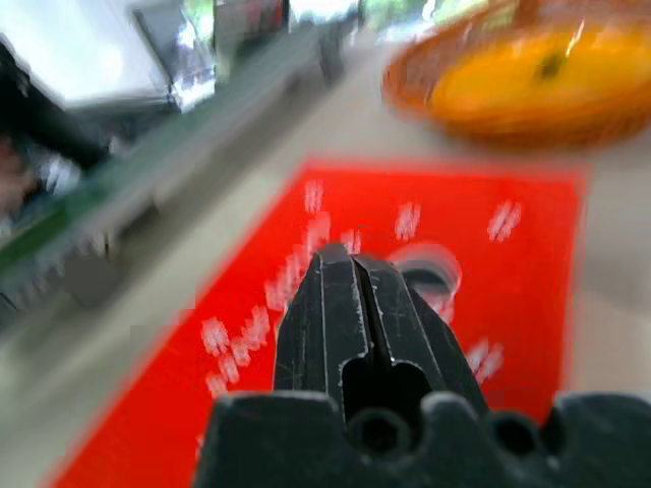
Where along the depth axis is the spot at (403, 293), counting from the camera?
75 mm.
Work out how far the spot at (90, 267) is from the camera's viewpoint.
337 mm.
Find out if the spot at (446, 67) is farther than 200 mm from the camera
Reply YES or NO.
YES.
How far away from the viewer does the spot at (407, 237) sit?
175 mm.
